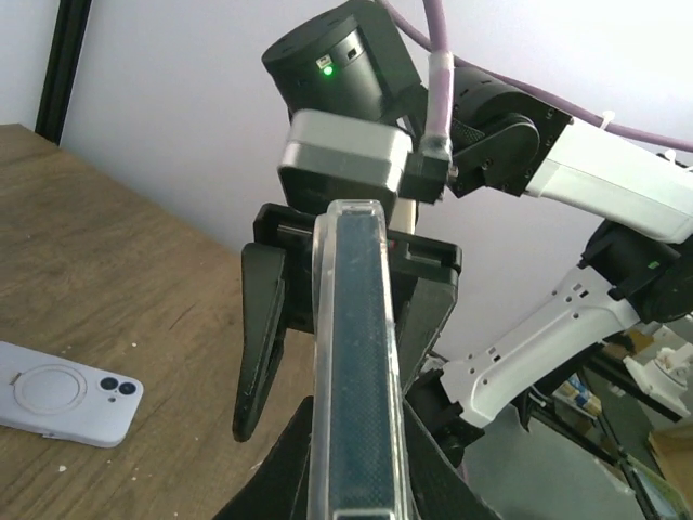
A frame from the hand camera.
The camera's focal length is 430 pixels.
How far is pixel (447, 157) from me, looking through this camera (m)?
0.147
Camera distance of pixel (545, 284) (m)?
0.726
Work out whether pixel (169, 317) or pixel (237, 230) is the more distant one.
pixel (237, 230)
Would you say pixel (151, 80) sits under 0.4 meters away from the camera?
No
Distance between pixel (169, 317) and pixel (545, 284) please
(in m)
0.599
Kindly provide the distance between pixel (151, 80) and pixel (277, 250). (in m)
0.688
